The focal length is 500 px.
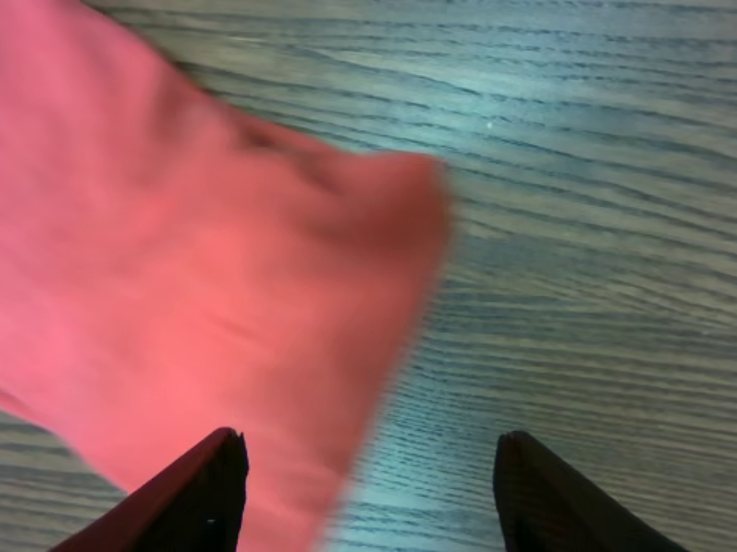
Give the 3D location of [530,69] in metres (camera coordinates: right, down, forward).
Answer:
(0.054, -0.068, 0.164)

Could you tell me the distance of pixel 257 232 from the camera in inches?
7.24

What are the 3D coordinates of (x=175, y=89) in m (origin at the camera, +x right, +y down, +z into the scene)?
(-0.071, -0.069, 0.183)

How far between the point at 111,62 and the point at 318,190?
0.093 m

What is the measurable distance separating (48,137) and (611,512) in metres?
0.222

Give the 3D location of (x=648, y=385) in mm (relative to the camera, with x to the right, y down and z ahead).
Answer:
(100, 39, 176)

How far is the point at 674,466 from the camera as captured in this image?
0.589 ft

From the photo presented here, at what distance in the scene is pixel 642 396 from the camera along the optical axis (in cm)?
17.7

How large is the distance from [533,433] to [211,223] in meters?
0.144

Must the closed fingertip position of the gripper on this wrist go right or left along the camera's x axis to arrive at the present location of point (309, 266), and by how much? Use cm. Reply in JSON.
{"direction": "left", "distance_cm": 2.1}

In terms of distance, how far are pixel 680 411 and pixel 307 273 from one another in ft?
0.467

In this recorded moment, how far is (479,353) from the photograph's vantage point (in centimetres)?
18.4

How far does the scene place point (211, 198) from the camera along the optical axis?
186 mm

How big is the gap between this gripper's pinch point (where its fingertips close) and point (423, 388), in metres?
0.098

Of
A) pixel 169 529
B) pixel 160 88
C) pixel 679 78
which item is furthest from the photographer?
pixel 160 88

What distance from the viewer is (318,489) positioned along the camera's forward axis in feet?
0.674

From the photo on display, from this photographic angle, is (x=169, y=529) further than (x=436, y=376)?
No

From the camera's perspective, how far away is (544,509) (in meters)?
0.071

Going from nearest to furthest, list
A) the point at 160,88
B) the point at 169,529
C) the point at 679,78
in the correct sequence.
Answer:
1. the point at 169,529
2. the point at 679,78
3. the point at 160,88

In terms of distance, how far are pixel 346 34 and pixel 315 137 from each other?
36mm

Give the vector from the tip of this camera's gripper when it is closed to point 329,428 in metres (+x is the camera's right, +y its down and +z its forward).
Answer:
(-0.015, 0.027, 0.104)

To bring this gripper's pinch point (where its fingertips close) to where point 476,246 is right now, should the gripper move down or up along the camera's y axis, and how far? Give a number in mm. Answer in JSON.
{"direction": "up", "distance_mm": 45}

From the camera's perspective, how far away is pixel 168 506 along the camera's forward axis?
0.063 m

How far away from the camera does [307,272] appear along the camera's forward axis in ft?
0.604

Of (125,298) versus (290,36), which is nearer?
(290,36)

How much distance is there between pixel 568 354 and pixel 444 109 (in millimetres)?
98

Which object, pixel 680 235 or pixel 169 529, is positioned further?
pixel 680 235
